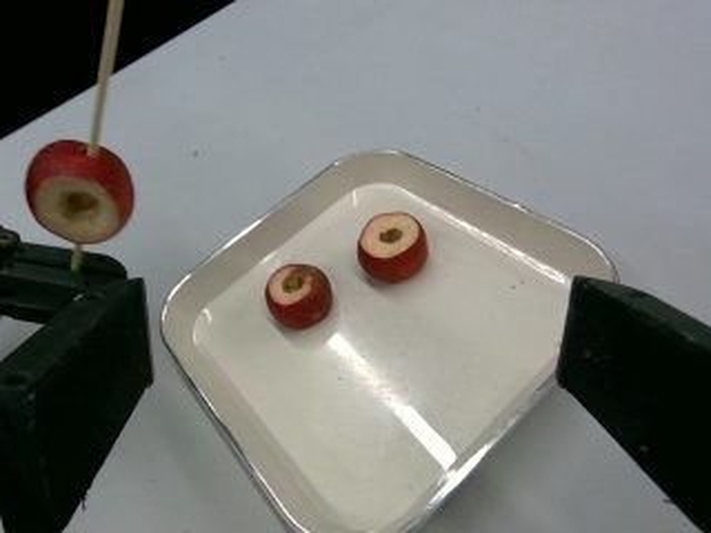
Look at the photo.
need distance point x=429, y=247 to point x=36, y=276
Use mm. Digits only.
161

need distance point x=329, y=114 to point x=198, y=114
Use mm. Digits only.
115

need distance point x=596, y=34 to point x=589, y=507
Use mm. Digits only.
280

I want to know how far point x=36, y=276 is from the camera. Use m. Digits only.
0.153

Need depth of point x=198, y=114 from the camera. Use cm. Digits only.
36.8

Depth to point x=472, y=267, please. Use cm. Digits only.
21.6

